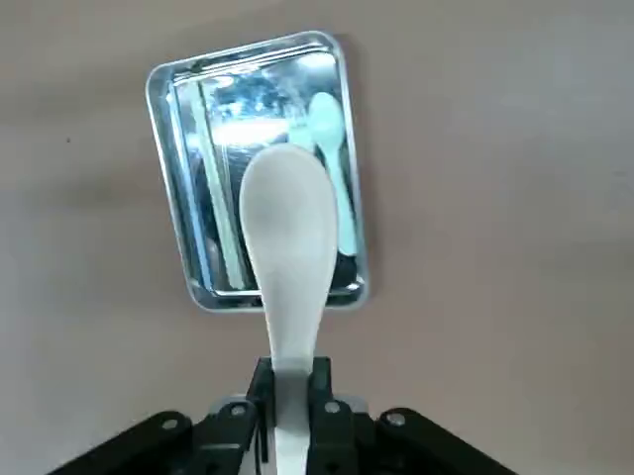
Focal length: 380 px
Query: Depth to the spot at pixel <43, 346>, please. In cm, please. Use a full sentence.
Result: From the viewpoint of this photo, the spot at pixel <43, 346> is 55.3 cm away.
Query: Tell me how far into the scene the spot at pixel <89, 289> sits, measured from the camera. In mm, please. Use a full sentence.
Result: The distance from the camera to the spot at pixel <89, 289> is 503 mm.
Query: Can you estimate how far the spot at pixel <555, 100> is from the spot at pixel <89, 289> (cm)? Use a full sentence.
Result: The 3D distance between the spot at pixel <89, 289> and the spot at pixel <555, 100> comes to 56.3 cm.
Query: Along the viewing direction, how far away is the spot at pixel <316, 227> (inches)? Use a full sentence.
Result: The estimated depth of the spot at pixel <316, 227> from the camera is 5.9 in.
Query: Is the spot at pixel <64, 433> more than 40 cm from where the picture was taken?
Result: Yes
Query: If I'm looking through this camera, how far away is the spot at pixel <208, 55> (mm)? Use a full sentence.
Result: Relative to the camera, the spot at pixel <208, 55> sits at a depth of 365 mm.
